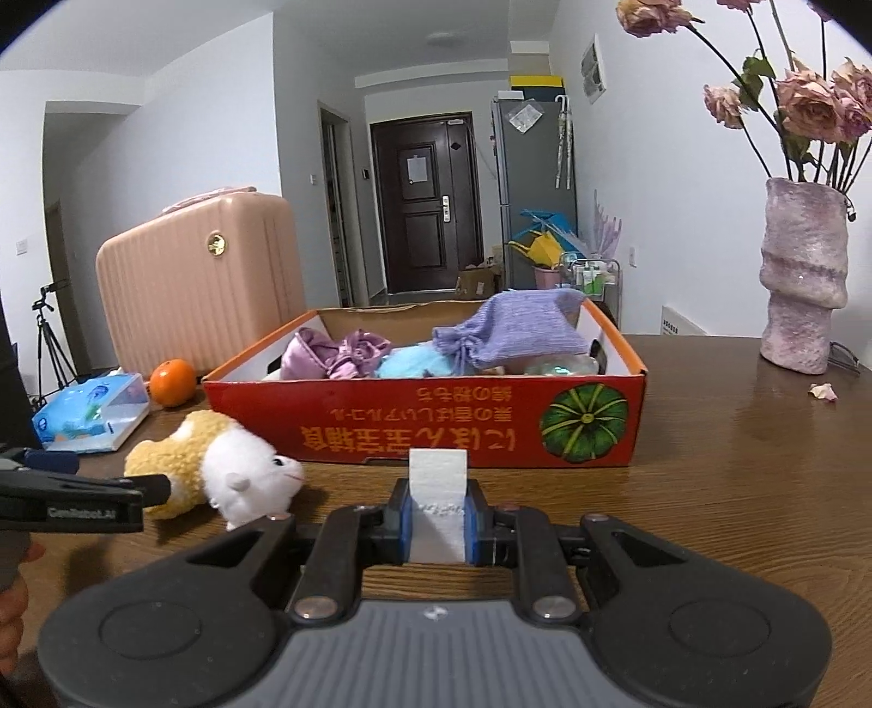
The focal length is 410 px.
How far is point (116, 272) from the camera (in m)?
0.42
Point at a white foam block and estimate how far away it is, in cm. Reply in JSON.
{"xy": [437, 472], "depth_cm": 12.9}
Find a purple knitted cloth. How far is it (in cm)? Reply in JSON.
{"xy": [519, 323], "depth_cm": 29.1}
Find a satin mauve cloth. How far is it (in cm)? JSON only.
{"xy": [313, 355], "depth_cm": 29.1}
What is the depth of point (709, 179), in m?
0.83
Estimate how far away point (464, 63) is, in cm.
329.4
